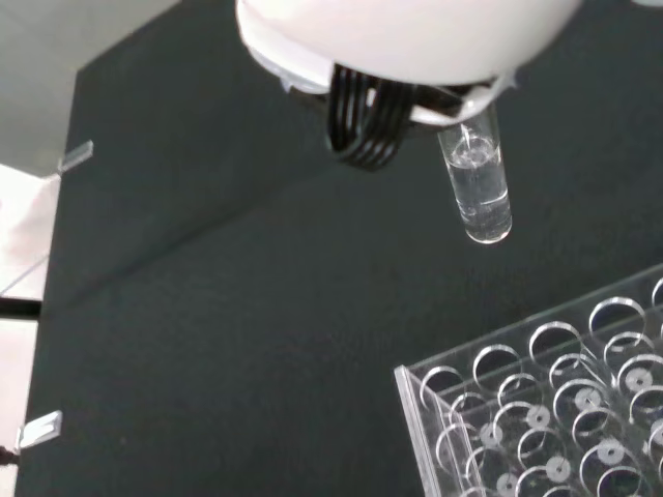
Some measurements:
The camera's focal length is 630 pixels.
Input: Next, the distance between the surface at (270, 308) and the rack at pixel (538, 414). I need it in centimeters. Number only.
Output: 18.7
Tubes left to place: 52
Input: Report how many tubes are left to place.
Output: There are 52 tubes left to place.
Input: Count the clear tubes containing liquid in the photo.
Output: One tube
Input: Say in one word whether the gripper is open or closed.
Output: Closed
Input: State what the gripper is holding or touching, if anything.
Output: The gripper is holding a clear tube with some clear liquid in it.
